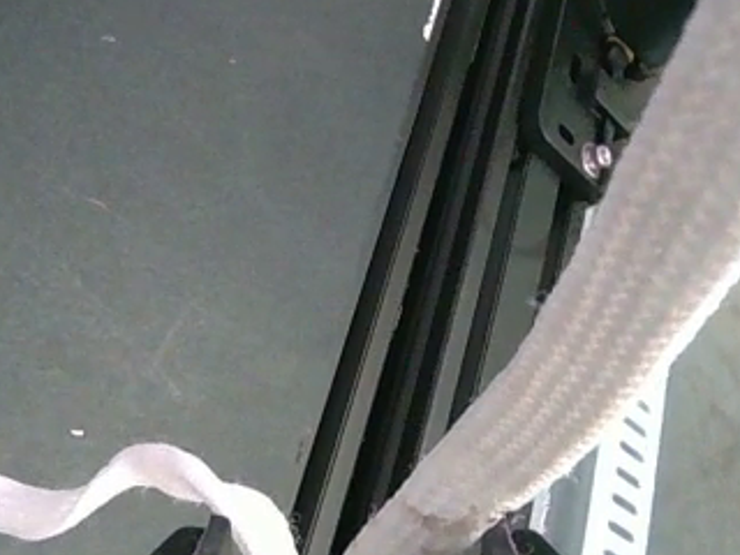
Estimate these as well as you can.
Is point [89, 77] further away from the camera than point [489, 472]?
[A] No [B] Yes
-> B
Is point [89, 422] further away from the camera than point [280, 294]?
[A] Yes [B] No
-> B
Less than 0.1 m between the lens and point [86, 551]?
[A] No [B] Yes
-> A
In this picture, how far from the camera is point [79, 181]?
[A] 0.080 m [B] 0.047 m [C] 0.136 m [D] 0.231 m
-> D
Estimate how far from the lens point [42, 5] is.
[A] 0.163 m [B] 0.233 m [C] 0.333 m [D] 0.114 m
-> B
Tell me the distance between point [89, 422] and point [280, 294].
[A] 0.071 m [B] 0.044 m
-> A
